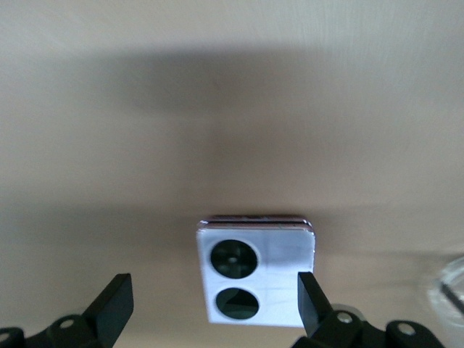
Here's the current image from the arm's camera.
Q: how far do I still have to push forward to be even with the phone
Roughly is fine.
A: 2 cm
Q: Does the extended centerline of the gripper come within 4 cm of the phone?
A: yes
